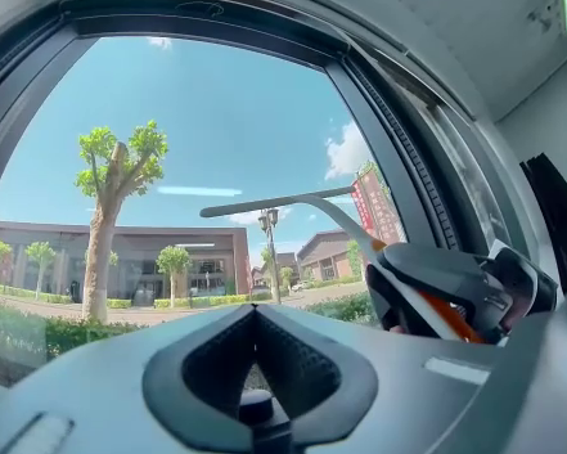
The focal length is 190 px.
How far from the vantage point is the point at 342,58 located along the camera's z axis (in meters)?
0.44

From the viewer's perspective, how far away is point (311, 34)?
14.90 inches

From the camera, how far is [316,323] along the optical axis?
3.31 inches

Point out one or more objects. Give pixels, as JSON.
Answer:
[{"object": "squeegee", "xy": [280, 198]}]

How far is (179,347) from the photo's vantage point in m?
0.06

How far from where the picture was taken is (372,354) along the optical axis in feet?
0.20

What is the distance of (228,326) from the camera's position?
8.1 cm
